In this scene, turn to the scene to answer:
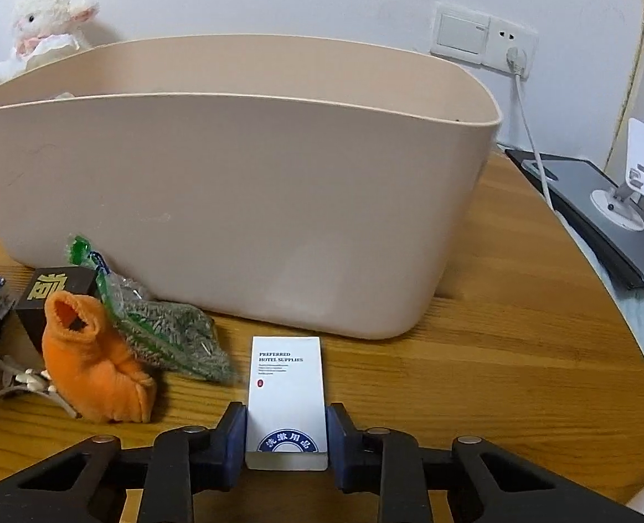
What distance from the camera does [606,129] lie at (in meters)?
0.622

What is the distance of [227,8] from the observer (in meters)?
0.535

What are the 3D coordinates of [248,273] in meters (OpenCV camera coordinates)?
(-0.032, 0.005, 0.178)

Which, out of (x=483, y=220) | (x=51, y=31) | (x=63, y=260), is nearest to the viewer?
(x=63, y=260)

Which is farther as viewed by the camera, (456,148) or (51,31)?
(51,31)

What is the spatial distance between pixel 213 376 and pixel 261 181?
0.267 ft

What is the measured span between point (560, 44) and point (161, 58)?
614 millimetres

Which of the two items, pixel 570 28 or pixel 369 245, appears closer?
pixel 369 245

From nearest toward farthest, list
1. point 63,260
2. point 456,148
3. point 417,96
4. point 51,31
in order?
point 456,148 < point 63,260 < point 417,96 < point 51,31

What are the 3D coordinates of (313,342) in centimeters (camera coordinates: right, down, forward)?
(-0.4, 3.6, 18.4)

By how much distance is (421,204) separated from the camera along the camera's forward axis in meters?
0.145

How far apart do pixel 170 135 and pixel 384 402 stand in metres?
0.143

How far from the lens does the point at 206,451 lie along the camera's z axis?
91 mm

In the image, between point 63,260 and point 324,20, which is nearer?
point 63,260

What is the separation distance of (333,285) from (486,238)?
0.598ft

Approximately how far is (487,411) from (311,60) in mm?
272

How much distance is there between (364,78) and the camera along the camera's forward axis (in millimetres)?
298

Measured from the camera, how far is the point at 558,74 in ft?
1.887

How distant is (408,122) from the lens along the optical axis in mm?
124

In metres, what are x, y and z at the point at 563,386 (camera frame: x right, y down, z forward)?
(0.137, 0.064, 0.195)

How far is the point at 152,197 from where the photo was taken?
6.22 inches

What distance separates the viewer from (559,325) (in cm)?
23.4
